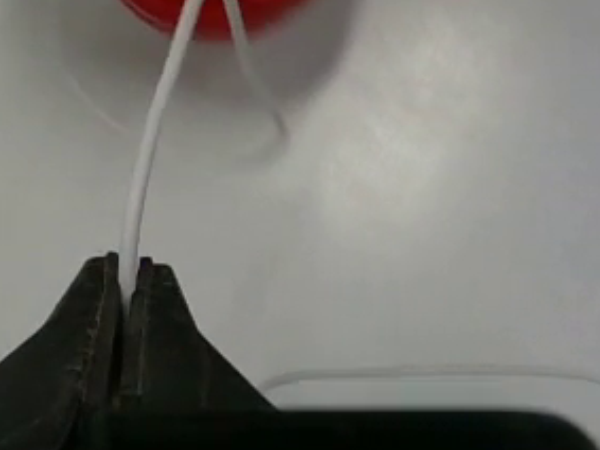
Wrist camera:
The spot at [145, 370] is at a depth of 3.6 in.
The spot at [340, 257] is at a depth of 14.6 in.
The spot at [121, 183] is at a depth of 15.0 in.
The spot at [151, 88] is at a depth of 15.1 in.
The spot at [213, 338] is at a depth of 14.6 in.
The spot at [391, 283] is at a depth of 14.5 in.
